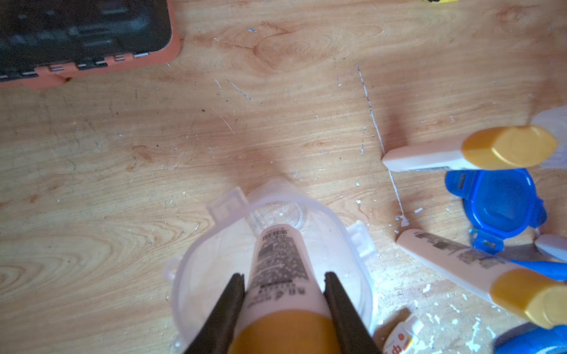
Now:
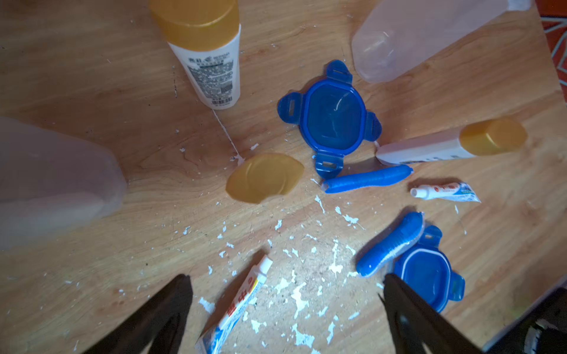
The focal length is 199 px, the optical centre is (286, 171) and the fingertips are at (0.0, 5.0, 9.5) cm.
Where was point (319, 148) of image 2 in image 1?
[482, 225]
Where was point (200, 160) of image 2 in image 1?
[371, 214]
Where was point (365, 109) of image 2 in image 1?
[536, 195]
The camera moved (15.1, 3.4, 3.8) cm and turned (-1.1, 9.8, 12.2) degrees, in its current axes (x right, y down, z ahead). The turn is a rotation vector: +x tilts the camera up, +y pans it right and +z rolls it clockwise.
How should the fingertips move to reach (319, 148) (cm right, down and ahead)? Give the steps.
Match in image 1: (482, 225)
Lens distortion: small
Corrected for the turn = (482, 225) rotated by (1.1, -9.8, -12.2) degrees = (429, 181)
Disparity in x = 429 - 319 = 110 px
Pixels from centre = 429 - 286 = 143 px
Depth = (focal length × move right - pixels from centre × move ahead) / disparity = (199 × 15.1 - 143 × 3.8) / 110 = (3004.9 - 543.4) / 110 = 2461.5 / 110 = 22.4 cm
Right of the camera ≈ 3.7 cm
Down from the camera ≈ -2.4 cm
Offset = (right, down, depth) - fingertips = (3.7, -2.4, 22.4) - (0.0, 5.0, 9.5) = (3.7, -7.4, 12.9) cm
Would closing now pinch that exact spot? no
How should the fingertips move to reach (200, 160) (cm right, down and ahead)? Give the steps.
Match in image 1: (371, 214)
Lens distortion: small
Corrected for the turn = (371, 214) rotated by (1.1, -9.8, -12.2) degrees = (339, 193)
Disparity in x = 339 - 200 = 139 px
Pixels from centre = 339 - 286 = 53 px
Depth = (focal length × move right - pixels from centre × move ahead) / disparity = (199 × 15.1 - 53 × 3.8) / 139 = (3004.9 - 201.4) / 139 = 2803.5 / 139 = 20.2 cm
Right of the camera = (x - centre x) × depth / focal length = (200 - 286) × 20.2 / 199 = -8.7 cm
Down from the camera = (y - centre y) × depth / focal length = (160 - 171) × 20.2 / 199 = -1.1 cm
Offset = (right, down, depth) - fingertips = (-8.7, -1.1, 20.2) - (0.0, 5.0, 9.5) = (-8.7, -6.1, 10.7) cm
Would closing now pinch that exact spot? no
